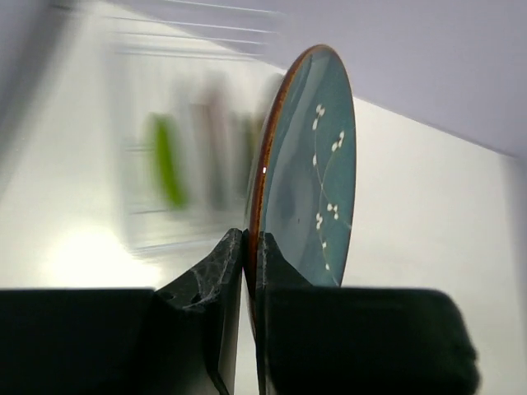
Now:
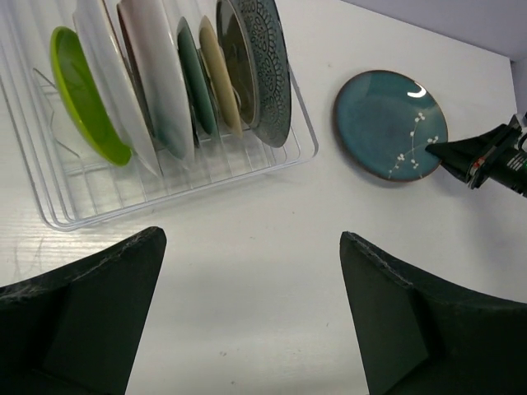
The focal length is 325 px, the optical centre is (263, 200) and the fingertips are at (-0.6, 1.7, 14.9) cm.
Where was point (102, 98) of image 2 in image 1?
[175, 159]
